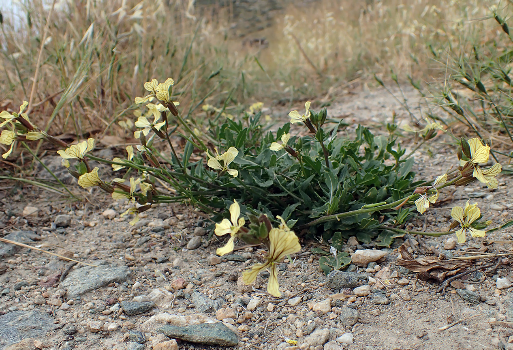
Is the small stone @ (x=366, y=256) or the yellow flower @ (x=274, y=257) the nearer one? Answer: The yellow flower.
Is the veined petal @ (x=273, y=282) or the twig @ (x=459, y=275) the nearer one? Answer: The veined petal.
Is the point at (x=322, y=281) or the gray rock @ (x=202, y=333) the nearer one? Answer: The gray rock @ (x=202, y=333).
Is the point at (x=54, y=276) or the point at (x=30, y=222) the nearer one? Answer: The point at (x=54, y=276).
